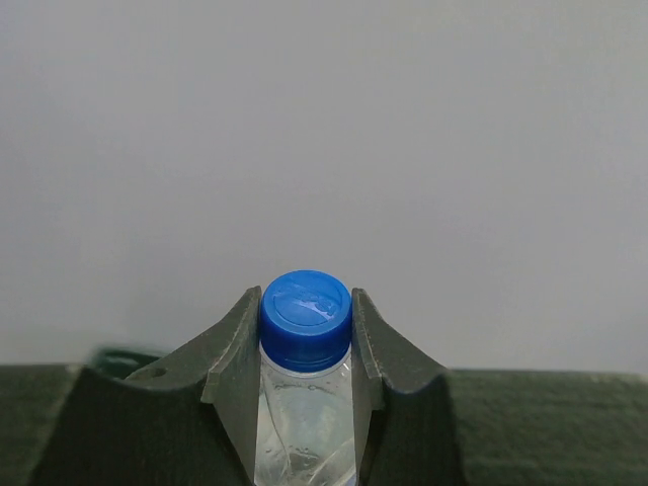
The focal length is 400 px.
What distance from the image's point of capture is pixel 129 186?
45.9cm

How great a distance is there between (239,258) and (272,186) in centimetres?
10.2

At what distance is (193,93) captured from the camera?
1.431 feet

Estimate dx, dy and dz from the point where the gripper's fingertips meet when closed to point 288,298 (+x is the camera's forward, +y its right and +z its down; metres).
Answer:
(-0.015, -0.007, -0.002)

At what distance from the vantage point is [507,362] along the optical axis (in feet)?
1.97

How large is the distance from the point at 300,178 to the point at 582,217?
0.38 meters

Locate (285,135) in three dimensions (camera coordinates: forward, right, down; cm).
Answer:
(46.3, -4.9, -13.2)

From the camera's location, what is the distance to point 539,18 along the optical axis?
42.8cm

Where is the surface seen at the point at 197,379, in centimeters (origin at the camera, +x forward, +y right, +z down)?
(6.9, -2.3, 2.3)

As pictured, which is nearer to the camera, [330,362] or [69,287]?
[330,362]

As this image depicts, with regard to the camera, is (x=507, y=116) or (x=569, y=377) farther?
(x=507, y=116)

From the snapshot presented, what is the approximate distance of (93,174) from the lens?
17.66 inches

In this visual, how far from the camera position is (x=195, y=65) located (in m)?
0.43

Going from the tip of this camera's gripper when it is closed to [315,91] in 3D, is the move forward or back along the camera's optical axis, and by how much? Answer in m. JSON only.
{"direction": "forward", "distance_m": 0.298}

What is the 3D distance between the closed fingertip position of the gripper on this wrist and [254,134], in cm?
35.4

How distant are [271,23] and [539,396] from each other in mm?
467

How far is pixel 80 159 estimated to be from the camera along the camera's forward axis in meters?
0.44

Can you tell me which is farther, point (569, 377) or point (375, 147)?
point (375, 147)

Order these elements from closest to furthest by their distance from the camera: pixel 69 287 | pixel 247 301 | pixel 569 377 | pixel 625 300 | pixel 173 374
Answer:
pixel 569 377, pixel 173 374, pixel 247 301, pixel 69 287, pixel 625 300

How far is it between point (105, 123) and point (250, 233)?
0.20 meters

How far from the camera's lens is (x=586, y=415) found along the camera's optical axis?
0.103ft

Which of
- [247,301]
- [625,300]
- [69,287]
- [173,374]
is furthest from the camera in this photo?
[625,300]

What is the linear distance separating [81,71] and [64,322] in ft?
0.98

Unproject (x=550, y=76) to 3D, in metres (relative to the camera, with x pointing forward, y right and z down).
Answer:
(0.453, 0.257, -0.198)

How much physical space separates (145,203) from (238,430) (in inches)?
17.04

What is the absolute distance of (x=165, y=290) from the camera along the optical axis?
0.50m

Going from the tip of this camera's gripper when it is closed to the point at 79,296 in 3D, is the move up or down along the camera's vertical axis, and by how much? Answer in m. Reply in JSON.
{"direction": "down", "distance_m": 0.041}
